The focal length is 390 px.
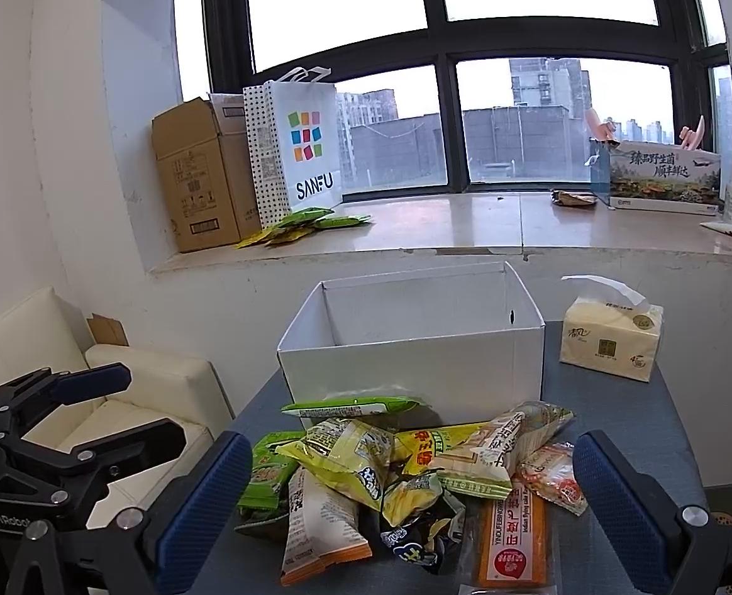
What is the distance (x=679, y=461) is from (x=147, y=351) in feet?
4.176

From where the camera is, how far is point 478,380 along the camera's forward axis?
1.293 ft

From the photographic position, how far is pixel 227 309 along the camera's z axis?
0.852 meters

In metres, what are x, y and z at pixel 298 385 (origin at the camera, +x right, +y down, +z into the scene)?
(-0.078, 0.098, 0.427)

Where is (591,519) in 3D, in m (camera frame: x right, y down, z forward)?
(0.198, 0.198, 0.261)

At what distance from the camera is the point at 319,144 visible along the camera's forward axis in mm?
1086

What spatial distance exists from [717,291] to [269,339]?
0.899 meters

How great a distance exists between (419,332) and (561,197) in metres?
0.482

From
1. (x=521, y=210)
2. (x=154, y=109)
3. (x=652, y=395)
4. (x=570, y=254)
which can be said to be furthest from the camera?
(x=154, y=109)

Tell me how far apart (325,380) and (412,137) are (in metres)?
0.933

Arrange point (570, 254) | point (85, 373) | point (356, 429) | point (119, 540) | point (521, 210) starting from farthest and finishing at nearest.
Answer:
point (521, 210)
point (570, 254)
point (356, 429)
point (85, 373)
point (119, 540)

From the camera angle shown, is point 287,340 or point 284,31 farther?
point 284,31

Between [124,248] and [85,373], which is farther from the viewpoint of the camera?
[124,248]

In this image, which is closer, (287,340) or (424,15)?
(287,340)

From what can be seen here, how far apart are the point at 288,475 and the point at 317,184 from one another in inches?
35.46

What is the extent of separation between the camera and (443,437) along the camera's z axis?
353 millimetres

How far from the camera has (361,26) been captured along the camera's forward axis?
1.007 metres

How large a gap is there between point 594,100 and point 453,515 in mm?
1114

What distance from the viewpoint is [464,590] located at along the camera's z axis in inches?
9.17

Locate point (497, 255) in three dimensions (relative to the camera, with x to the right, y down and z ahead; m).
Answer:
(0.208, -0.069, 0.593)

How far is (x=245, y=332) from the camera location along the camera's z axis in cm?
86.2

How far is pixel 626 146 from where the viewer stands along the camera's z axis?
66.4 cm

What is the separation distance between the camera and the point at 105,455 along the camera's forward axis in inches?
4.78
